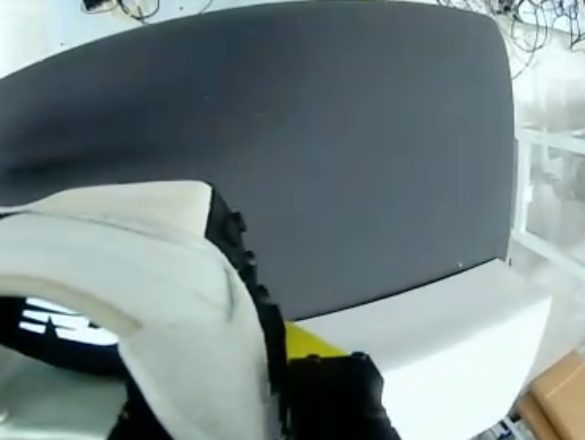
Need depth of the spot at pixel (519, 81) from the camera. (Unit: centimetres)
Estimated at 123.3 centimetres.
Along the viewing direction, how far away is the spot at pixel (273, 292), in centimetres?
It's roughly 43.0 centimetres from the lens.
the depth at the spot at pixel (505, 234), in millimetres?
Its depth is about 482 millimetres.
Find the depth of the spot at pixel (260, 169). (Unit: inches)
Roughly 14.8 inches.
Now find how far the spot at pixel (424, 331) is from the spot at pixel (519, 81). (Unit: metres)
1.506 metres
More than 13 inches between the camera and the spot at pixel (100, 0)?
Yep
